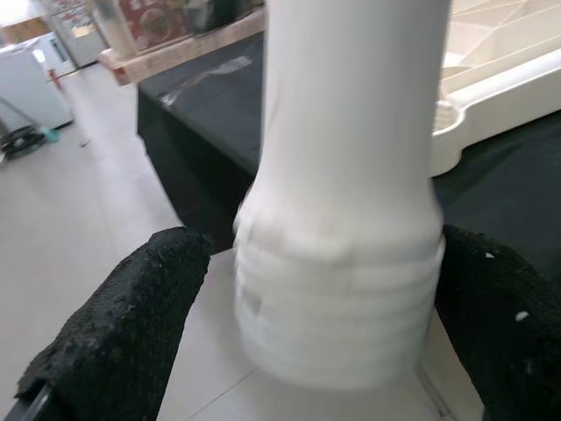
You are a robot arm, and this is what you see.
Query: What is the depth value of point [425, 319]? Report lengths in centimeters. Reply in plain English.
Result: Maybe 7.8 cm.
Query: Find how much deeper point [229, 127] is than point [357, 200] in this image. Report lengths in centimeters. Reply in plain English.
Result: The gap is 37.1 cm.
Query: How far away from the viewer does point [544, 146] sit? Report lengths in centimeters. Reply in plain English.
Result: Point [544, 146] sits about 24.2 cm away.
Query: Say the depth of point [343, 67]. Report lengths in centimeters. Reply in plain English.
Result: Estimated at 6.2 cm.
Query: How far from the camera would you say point [306, 161] is? Report lengths in centimeters. Reply in plain English.
Result: Roughly 6.9 cm from the viewpoint.
Query: Compute the norm of the vector from point [343, 67] to point [544, 146]. Report lengths in centimeters. Reply in plain English.
Result: The distance is about 24.8 cm.
Query: what's the real distance point [425, 319] to point [437, 267]
Report lengths in centimeters. Reply in plain English.
Result: Approximately 1.2 cm.
